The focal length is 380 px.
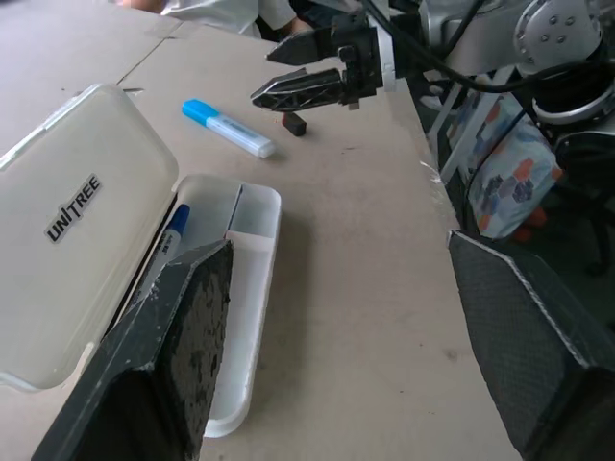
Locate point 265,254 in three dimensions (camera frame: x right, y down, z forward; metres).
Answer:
(-0.029, 0.016, 0.265)

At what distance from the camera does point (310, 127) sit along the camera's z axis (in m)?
0.426

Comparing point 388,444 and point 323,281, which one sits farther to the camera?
point 323,281

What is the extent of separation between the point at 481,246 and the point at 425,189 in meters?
0.308

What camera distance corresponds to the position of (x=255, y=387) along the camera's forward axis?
0.665 ft

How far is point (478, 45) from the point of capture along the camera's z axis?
0.264 metres

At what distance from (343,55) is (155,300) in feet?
0.835

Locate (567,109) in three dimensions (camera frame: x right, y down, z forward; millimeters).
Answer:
(200, -94, 286)

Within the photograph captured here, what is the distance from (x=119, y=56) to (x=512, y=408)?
525 mm

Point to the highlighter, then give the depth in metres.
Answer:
[227,127], 0.371 metres

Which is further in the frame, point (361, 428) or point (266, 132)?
point (266, 132)

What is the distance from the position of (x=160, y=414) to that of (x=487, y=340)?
65 millimetres

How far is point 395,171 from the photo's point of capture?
1.290 ft

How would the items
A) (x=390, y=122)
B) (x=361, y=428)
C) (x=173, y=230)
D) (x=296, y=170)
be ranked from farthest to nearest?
(x=390, y=122) → (x=296, y=170) → (x=173, y=230) → (x=361, y=428)

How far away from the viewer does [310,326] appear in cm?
23.9

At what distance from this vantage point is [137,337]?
6.1 centimetres

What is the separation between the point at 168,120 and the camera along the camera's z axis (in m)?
0.374

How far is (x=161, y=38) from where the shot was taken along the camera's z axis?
0.510m
